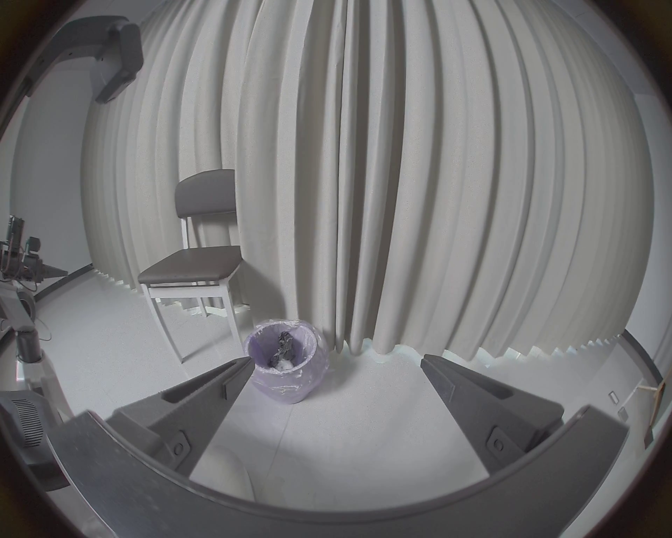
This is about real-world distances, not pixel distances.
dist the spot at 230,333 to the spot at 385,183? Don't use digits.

ninety-nine centimetres

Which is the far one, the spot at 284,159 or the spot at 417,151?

the spot at 284,159

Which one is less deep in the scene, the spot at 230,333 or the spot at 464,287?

the spot at 464,287

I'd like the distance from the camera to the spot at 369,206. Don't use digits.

fifty-two centimetres

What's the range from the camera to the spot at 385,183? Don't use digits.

fifty centimetres

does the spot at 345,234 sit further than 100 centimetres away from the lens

no

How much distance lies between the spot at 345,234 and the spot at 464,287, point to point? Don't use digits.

forty-six centimetres

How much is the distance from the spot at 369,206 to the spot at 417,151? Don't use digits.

twenty-three centimetres

